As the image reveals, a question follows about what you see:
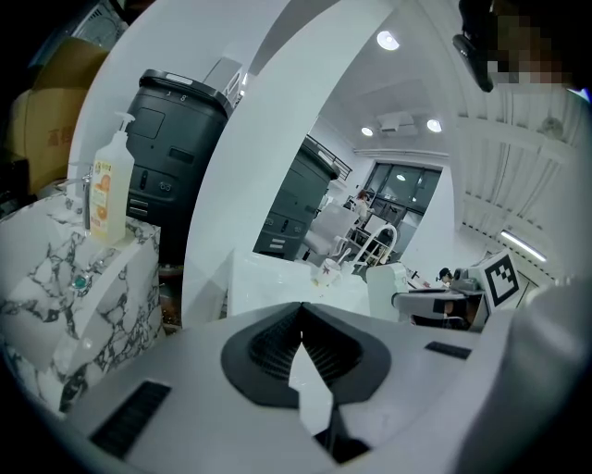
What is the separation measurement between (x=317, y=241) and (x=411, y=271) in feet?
14.44

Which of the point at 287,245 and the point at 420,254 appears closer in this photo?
the point at 287,245

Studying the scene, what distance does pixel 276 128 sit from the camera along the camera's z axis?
0.33m

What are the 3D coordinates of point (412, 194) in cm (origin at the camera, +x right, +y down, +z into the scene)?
(448.6, -160.0, 449.4)

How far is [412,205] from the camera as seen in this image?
14.587 feet

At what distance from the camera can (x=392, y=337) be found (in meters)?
0.05

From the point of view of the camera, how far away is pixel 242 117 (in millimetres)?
285

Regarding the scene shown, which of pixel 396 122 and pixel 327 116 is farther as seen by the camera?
pixel 327 116

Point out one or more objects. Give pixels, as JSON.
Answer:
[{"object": "pump bottle", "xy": [108, 190]}]

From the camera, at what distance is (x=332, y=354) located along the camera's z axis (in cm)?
6.9

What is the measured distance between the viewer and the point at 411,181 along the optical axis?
15.027 ft

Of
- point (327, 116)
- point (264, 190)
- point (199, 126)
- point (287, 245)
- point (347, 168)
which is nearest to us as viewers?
point (264, 190)

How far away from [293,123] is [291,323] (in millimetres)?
459

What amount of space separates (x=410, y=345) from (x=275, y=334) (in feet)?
0.24

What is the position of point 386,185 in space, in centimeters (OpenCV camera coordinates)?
(397.8, -225.7, 551.7)

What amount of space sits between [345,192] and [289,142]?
279.02 inches

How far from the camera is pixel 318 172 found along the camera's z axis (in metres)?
0.81

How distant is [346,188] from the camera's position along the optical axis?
6.72m
